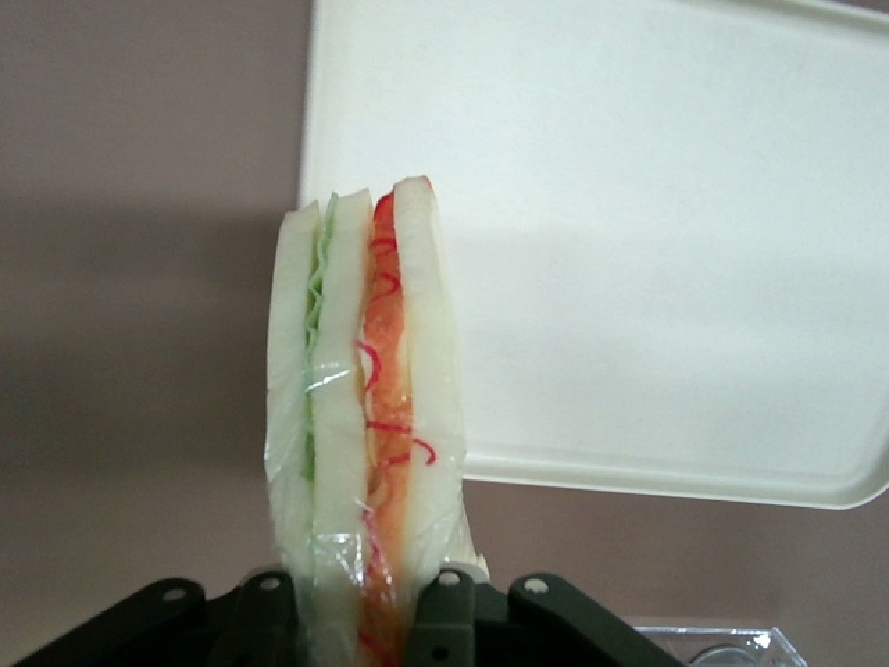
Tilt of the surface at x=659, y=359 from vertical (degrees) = 90
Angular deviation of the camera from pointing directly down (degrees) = 18
